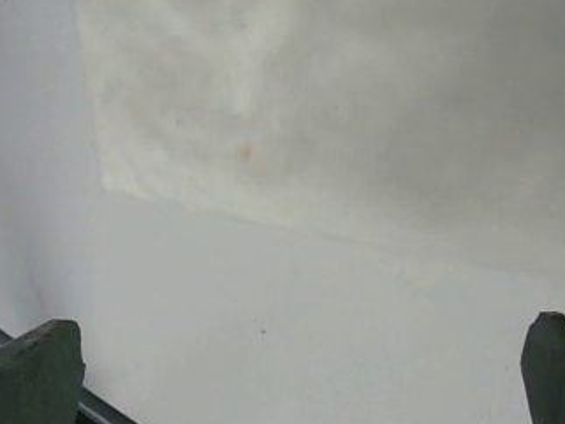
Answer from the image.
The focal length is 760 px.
**What is the depth value of pixel 555,402? [centimeters] A rough figure will do. Leave out the unit.**
13

**Checking: how far is pixel 250,370 from my camera right now? [centimeters] A rough figure will do. Leave out the unit.**
36

**Estimate the distance from the camera to pixel 509,298. [centimeters] A rough figure will do. Leave out the unit.**
23

**Pixel 57,238 is it farther from camera than pixel 372,345? Write 1 for yes and 0 for no.**
1

